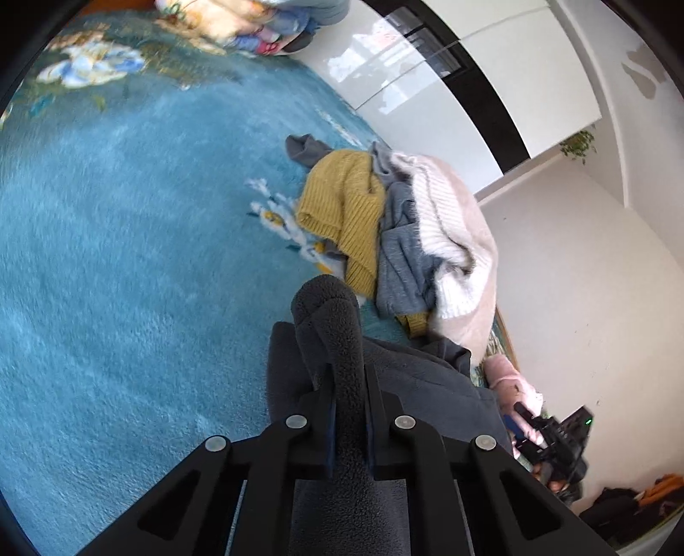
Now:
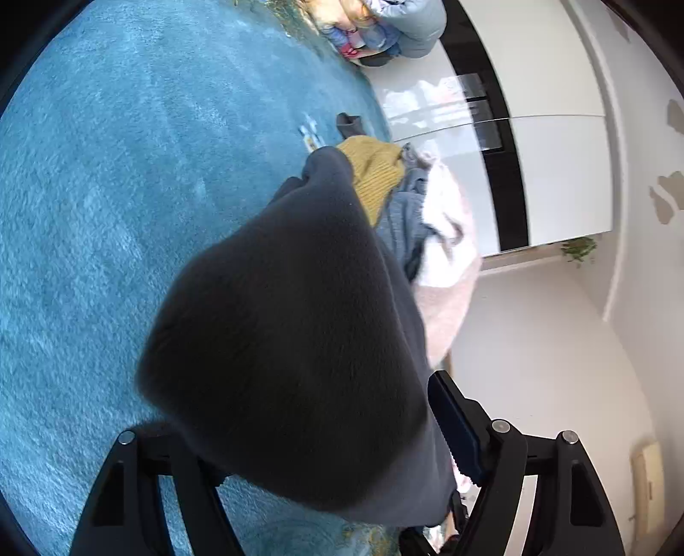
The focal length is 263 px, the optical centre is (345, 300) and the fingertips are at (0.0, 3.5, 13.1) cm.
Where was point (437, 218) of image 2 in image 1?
[440, 245]
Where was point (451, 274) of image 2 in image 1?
[472, 301]
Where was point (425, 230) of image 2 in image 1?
[431, 259]
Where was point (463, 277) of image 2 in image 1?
[483, 294]
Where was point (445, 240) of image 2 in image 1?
[455, 267]
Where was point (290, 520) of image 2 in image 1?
out of view
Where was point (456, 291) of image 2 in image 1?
[481, 307]
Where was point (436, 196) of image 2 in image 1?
[429, 213]
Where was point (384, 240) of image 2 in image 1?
[392, 285]
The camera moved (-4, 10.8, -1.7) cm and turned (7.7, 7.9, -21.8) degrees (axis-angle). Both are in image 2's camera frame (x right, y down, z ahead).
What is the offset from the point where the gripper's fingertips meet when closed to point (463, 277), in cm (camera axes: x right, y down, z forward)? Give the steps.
In image 1: (483, 294)
Lens distortion: significant, but it mostly cancels in the depth
Corrected for the turn = (483, 294) rotated by (-7.7, -7.9, 21.8) degrees = (429, 371)
Disparity in y = 371 − 277 = 94 px
Pixels from centre = 371 − 300 = 71 px
Depth = (focal length × move down − pixels from centre × move ahead) ÷ disparity = (263 × 10.8 − 71 × (-1.7)) ÷ 94 = (2840.4 − (-120.7)) ÷ 94 = 2961.1 ÷ 94 = 31.5 cm
Right of the camera ≈ 15.2 cm
Down from the camera ≈ -3.0 cm
From the fingertips = (right, down, depth) − fingertips = (15.2, -3.0, 31.5) − (0.0, 3.5, 13.1) = (15.2, -6.5, 18.4) cm
Between the fingers? no
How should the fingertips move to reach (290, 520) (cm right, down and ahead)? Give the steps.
In image 1: out of view, so can't triangulate
Estimated depth ≈ 11.9 cm
Right of the camera ≈ -3.4 cm
Down from the camera ≈ 13.8 cm
From the fingertips = (right, down, depth) − fingertips = (-3.4, 13.8, 11.9) − (0.0, 3.5, 13.1) = (-3.4, 10.3, -1.2) cm
Between the fingers? no
